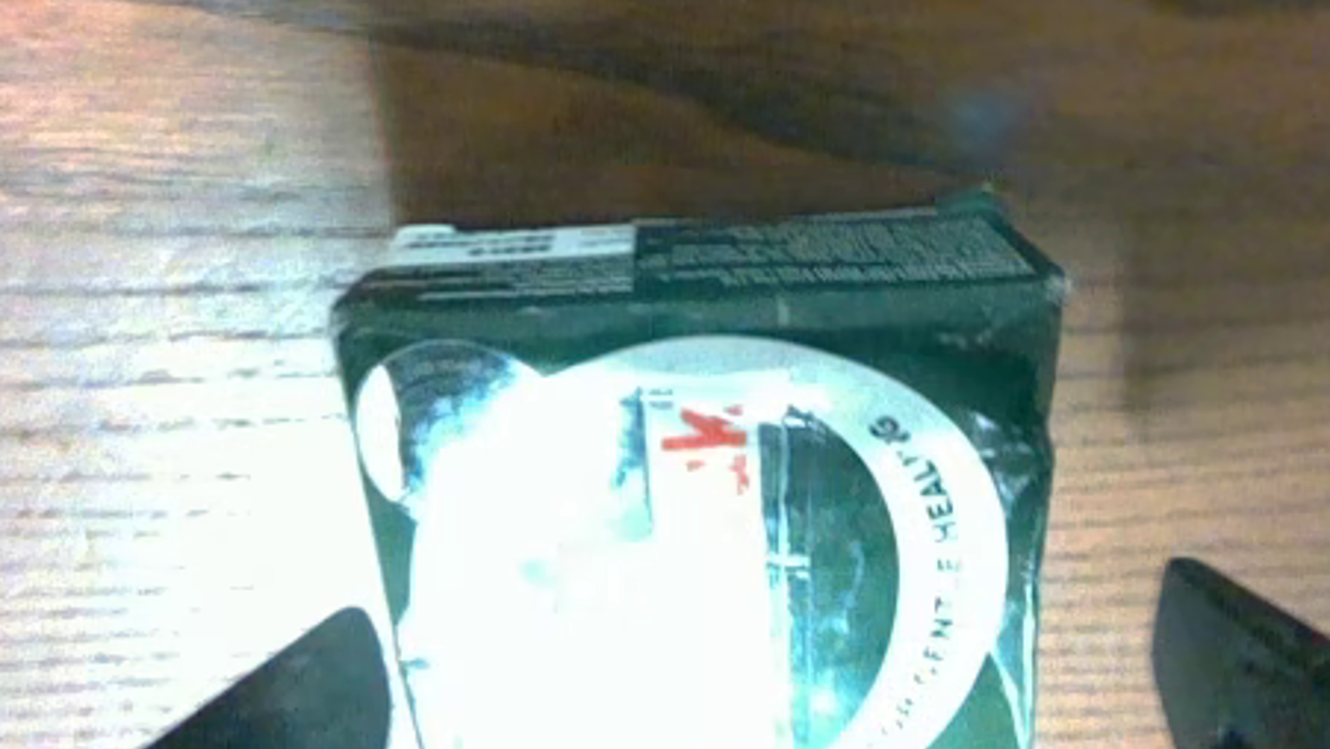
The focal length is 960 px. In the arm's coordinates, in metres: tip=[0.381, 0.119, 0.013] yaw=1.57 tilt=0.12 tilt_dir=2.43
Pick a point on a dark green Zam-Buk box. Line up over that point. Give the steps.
Dark green Zam-Buk box: pixel (703, 417)
Where the gripper would land: (735, 665)
Offset right in the picture ≈ -0.003 m
Offset up in the picture ≈ 0.030 m
Picture right, in the arm's axes = (cos(yaw), sin(yaw)) = (cos(1.57), sin(1.57)) = (0.001, 1.000)
Picture up, in the arm's axes = (-sin(yaw), cos(yaw)) = (-1.000, 0.001)
Move = offset right × picture right + offset up × picture up = -0.003 × (0.001, 1.000) + 0.030 × (-1.000, 0.001) = (-0.030, -0.003) m
Goal = tip + move = (0.381, 0.119) + (-0.030, -0.003) = (0.351, 0.116) m
Distance to move = √((-0.030)² + (-0.003)²) = 0.030 m
Lined up already (within 0.02 m)? 0.030 ≥ 0.02, so no
